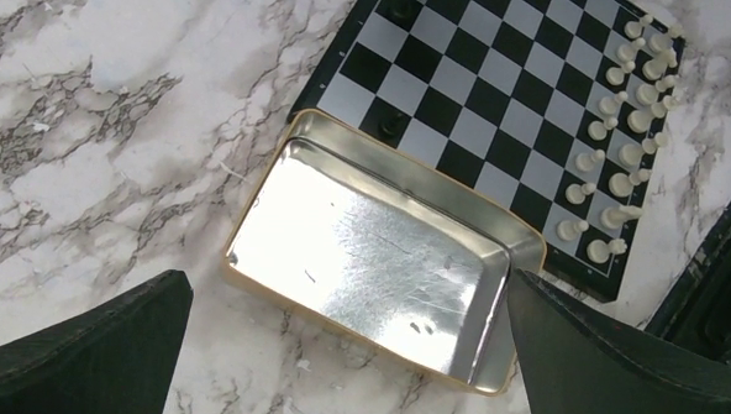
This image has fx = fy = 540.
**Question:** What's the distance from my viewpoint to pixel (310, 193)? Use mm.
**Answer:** 372 mm

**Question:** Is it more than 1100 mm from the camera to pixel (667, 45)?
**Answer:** nope

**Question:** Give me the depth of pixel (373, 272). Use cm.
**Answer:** 37.1 cm

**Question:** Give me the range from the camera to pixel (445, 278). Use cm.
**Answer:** 38.5 cm

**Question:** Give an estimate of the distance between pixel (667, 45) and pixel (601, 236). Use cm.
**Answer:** 21.3 cm

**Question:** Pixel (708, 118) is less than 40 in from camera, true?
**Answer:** yep

